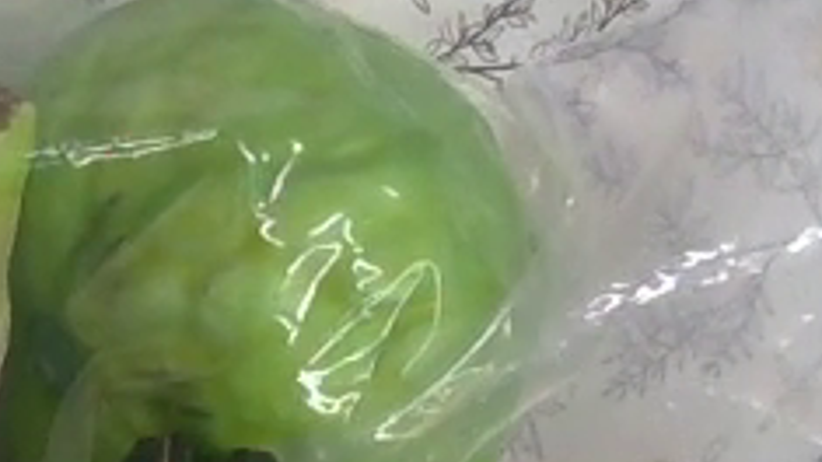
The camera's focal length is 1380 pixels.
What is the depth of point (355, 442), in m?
0.150
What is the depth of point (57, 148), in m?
0.148
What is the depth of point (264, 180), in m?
0.144
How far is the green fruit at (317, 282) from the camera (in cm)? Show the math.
Real span: about 5.8 cm
Endpoints: (14, 254), (523, 301)
Span in pixels = sqrt((523 - 14)^2 + (301 - 254)^2) = 511 px
Distance = focal length * real span / span in pixels = 1380 * 5.8 / 511 = 15.7 cm
